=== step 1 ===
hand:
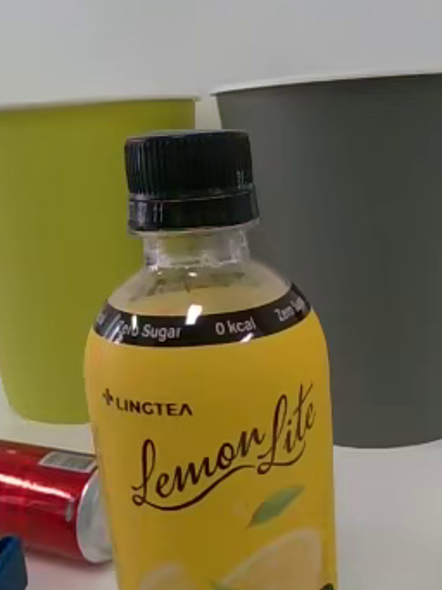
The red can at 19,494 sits 34 cm from the camera.
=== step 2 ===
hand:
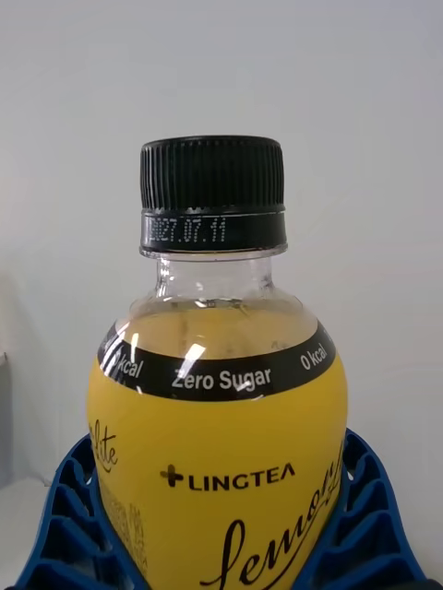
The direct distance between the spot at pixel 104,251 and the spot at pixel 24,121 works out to 16 cm.
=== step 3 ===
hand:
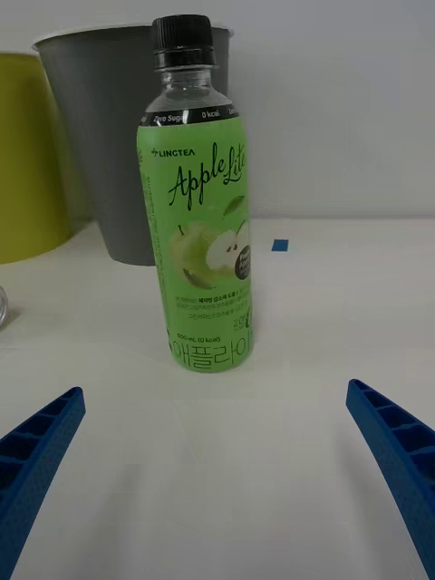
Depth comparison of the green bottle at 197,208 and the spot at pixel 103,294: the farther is the spot at pixel 103,294.
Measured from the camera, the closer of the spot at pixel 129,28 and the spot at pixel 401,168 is the spot at pixel 129,28.
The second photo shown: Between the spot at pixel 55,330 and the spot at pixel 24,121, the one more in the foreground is the spot at pixel 24,121.
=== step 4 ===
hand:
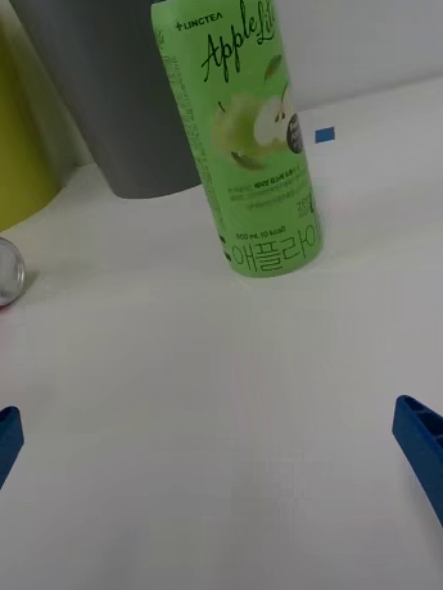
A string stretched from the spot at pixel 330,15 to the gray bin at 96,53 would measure 27 cm.
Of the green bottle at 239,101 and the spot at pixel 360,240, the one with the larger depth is the spot at pixel 360,240.
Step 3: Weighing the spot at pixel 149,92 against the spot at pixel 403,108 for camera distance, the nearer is the spot at pixel 149,92.
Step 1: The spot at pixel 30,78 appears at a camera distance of 64 cm.
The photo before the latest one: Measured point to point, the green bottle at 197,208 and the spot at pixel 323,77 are 36 cm apart.
